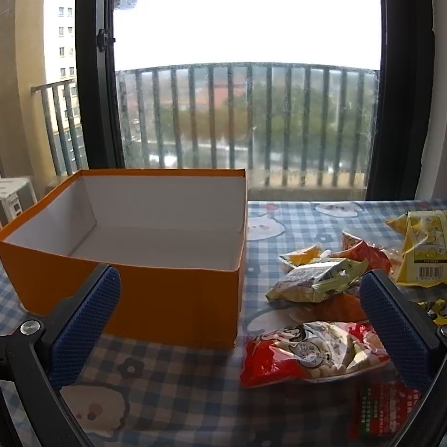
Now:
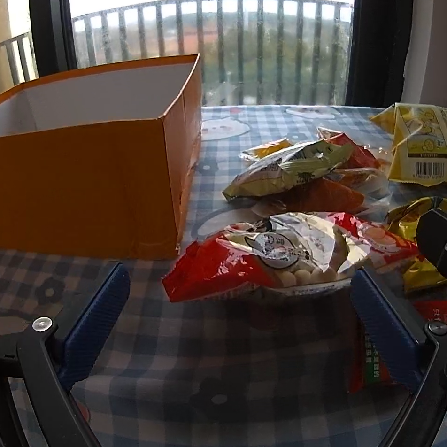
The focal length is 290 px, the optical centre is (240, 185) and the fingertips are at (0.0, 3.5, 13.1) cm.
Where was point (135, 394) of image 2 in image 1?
[211, 442]
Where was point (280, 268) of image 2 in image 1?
[311, 367]
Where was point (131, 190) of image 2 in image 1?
[207, 310]
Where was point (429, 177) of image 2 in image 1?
[429, 278]
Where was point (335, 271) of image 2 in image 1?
[345, 367]
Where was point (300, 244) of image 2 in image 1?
[324, 349]
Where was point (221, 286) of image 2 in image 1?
[274, 378]
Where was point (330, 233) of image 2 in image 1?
[344, 341]
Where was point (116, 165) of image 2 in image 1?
[199, 295]
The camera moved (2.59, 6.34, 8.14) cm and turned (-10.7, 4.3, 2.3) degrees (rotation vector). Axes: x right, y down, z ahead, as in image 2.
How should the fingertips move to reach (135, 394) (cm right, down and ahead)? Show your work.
Match in image 1: (211, 442)
Lens distortion: too large to triangulate
Depth ~ 11.7 cm
Right of the camera ~ -5.6 cm
Down from the camera ~ 11.2 cm
Offset = (right, down, depth) - fingertips = (-5.6, 11.2, 11.7) - (0.0, 3.5, 13.1) = (-5.6, 7.7, -1.4) cm
Between the fingers? no
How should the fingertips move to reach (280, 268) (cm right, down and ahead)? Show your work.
Match in image 1: (311, 367)
Lens distortion: too large to triangulate
Depth ~ 14.0 cm
Right of the camera ~ 2.0 cm
Down from the camera ~ 4.2 cm
Offset = (right, down, depth) - fingertips = (2.0, 4.2, 14.0) - (0.0, 3.5, 13.1) = (2.0, 0.7, 0.9) cm
Between the fingers? maybe
